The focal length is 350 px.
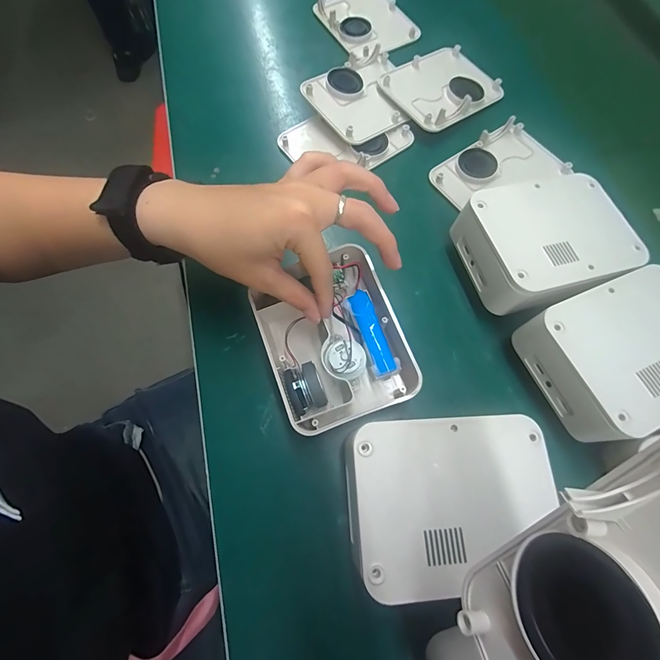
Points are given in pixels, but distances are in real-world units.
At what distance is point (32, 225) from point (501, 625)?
346 mm

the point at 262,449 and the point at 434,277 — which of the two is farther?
the point at 434,277

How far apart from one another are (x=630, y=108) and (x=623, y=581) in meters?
0.637

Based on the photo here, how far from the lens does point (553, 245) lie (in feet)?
0.890

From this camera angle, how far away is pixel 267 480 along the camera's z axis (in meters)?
0.277

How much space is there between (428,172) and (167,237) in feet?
0.908

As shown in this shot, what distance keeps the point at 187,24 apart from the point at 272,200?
0.453m

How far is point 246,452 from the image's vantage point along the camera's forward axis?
0.279 m

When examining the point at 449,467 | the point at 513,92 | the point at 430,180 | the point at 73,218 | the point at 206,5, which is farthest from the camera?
the point at 513,92

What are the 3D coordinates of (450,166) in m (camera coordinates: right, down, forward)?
(0.127, -0.172, 0.368)

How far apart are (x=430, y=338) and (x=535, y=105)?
20.25 inches

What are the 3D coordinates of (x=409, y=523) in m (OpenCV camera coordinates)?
(0.047, 0.116, 0.209)

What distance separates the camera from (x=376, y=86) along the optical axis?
0.393 metres

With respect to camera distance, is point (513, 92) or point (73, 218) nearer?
point (73, 218)

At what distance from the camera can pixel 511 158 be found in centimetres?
37.0

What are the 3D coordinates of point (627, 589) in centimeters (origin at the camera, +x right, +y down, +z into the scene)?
(7.9, 6.9, 9.3)

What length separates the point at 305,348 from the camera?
0.290m

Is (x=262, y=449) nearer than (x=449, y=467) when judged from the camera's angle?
No

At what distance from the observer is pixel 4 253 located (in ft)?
0.856

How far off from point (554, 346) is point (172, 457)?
39.1 cm

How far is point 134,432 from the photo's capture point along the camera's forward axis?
1.276 ft

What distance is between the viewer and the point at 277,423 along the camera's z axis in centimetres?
28.5

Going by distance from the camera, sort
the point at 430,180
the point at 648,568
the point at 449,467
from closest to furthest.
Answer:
1. the point at 648,568
2. the point at 449,467
3. the point at 430,180
